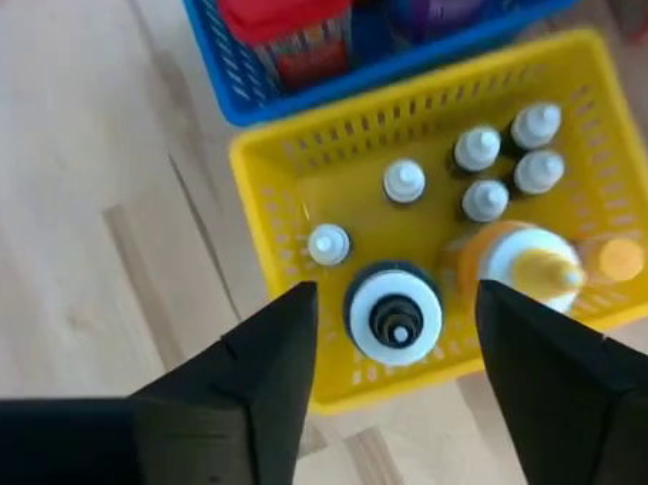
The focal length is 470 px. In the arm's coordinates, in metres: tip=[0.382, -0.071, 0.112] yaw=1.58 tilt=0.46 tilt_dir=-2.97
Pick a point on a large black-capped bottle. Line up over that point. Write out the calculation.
Large black-capped bottle: at (396, 319)
Where the gripper would land: (407, 299)
Gap right in the image ~ -0.003 m
Gap up in the image ~ -0.005 m
Image right, in the arm's axes = (cos(yaw), sin(yaw)) = (cos(1.58), sin(1.58)) = (-0.009, 1.000)
Image up, in the arm's axes = (-sin(yaw), cos(yaw)) = (-1.000, -0.009)
Move = gap right * image right + gap up * image up = -0.003 * (-0.009, 1.000) + (-0.005) * (-1.000, -0.009) = (0.005, -0.003) m
Target = tip + move = (0.382, -0.071) + (0.005, -0.003) = (0.387, -0.074) m
Length of the move = sqrt(0.005**2 + (-0.003)**2) = 0.006 m
Lined up before the move (within 0.02 m)? 0.006 < 0.02, so yes
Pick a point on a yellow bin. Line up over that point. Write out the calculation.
Yellow bin: at (336, 187)
Where the gripper would land: (407, 299)
Gap right in the image ~ -0.034 m
Gap up in the image ~ 0.050 m
Image right, in the arm's axes = (cos(yaw), sin(yaw)) = (cos(1.58), sin(1.58)) = (-0.009, 1.000)
Image up, in the arm's axes = (-sin(yaw), cos(yaw)) = (-1.000, -0.009)
Move = gap right * image right + gap up * image up = -0.034 * (-0.009, 1.000) + 0.050 * (-1.000, -0.009) = (-0.050, -0.034) m
Target = tip + move = (0.382, -0.071) + (-0.050, -0.034) = (0.332, -0.105) m
Length of the move = sqrt((-0.050)**2 + (-0.034)**2) = 0.060 m
Lined up before the move (within 0.02 m)? 0.060 >= 0.02, so no
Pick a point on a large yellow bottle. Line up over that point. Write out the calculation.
Large yellow bottle: at (524, 263)
Where the gripper would land: (407, 299)
Gap right in the image ~ 0.033 m
Gap up in the image ~ 0.011 m
Image right, in the arm's axes = (cos(yaw), sin(yaw)) = (cos(1.58), sin(1.58)) = (-0.009, 1.000)
Image up, in the arm's axes = (-sin(yaw), cos(yaw)) = (-1.000, -0.009)
Move = gap right * image right + gap up * image up = 0.033 * (-0.009, 1.000) + 0.011 * (-1.000, -0.009) = (-0.011, 0.033) m
Target = tip + move = (0.382, -0.071) + (-0.011, 0.033) = (0.371, -0.038) m
Length of the move = sqrt((-0.011)**2 + 0.033**2) = 0.035 m
Lined up before the move (within 0.02 m)? 0.035 >= 0.02, so no
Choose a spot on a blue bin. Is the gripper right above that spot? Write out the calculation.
Blue bin: at (336, 88)
Where the gripper would land: (407, 299)
Gap right in the image ~ -0.026 m
Gap up in the image ~ 0.078 m
Image right, in the arm's axes = (cos(yaw), sin(yaw)) = (cos(1.58), sin(1.58)) = (-0.009, 1.000)
Image up, in the arm's axes = (-sin(yaw), cos(yaw)) = (-1.000, -0.009)
Move = gap right * image right + gap up * image up = -0.026 * (-0.009, 1.000) + 0.078 * (-1.000, -0.009) = (-0.078, -0.027) m
Target = tip + move = (0.382, -0.071) + (-0.078, -0.027) = (0.304, -0.098) m
Length of the move = sqrt((-0.078)**2 + (-0.027)**2) = 0.083 m
Lined up (within 0.02 m)? 0.083 >= 0.02, so no
